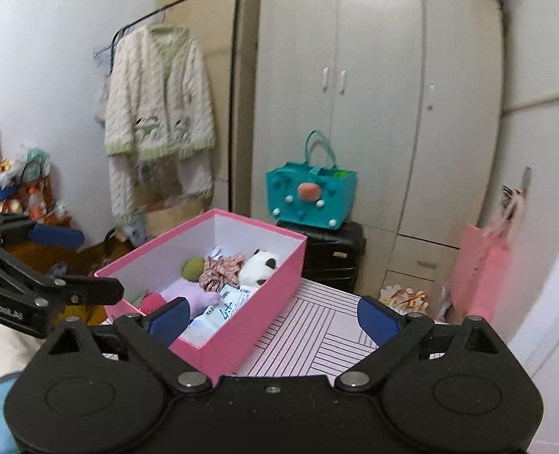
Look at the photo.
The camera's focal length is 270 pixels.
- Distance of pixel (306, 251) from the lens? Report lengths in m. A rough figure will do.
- about 1.01 m
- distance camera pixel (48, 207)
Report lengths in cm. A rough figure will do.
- about 100 cm
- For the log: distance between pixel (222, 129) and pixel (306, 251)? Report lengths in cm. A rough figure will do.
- about 77 cm
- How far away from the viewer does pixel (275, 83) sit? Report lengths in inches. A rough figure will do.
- about 41 in
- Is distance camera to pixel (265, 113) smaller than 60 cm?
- no
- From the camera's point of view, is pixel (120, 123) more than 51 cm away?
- yes
